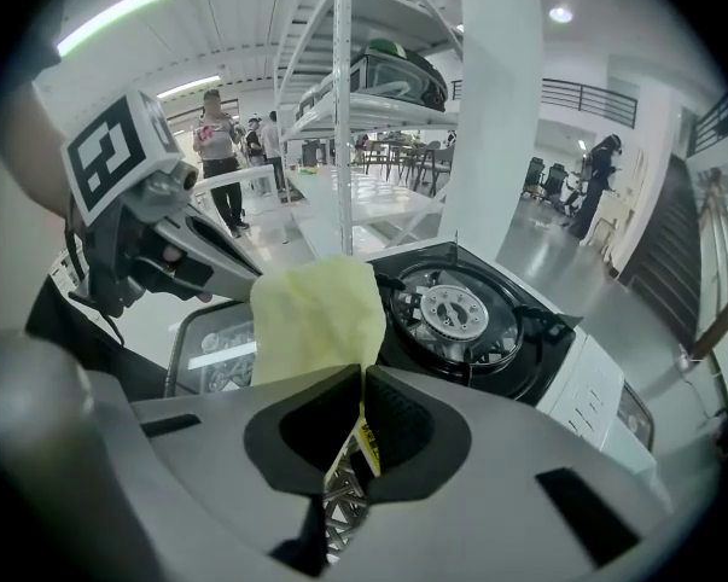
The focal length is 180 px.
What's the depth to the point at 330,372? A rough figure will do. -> 10 cm
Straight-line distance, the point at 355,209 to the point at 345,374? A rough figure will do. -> 76 cm
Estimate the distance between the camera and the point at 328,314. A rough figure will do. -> 13 cm
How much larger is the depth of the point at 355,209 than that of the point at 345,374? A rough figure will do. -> 65 cm
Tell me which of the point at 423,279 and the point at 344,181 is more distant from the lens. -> the point at 344,181
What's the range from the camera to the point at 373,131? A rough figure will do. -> 110 cm
